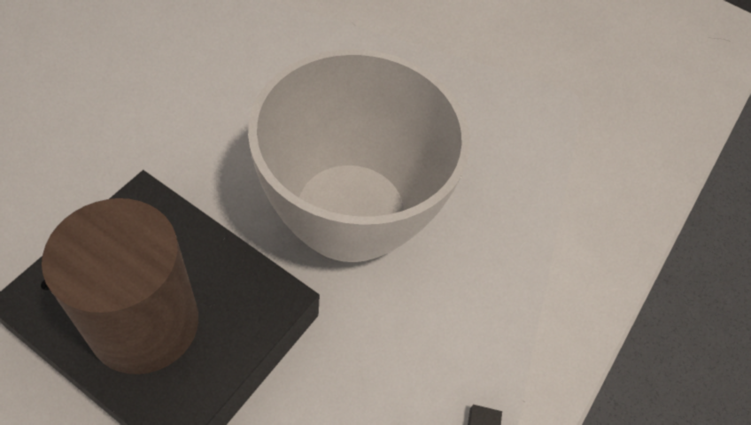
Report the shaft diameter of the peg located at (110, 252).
1.6 in
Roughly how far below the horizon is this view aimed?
57 deg
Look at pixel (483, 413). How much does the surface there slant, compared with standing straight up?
90 deg
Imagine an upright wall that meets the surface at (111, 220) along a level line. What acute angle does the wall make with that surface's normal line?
0 deg
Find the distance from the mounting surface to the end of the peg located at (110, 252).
2.1 in
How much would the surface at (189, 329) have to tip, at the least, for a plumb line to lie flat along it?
0 deg
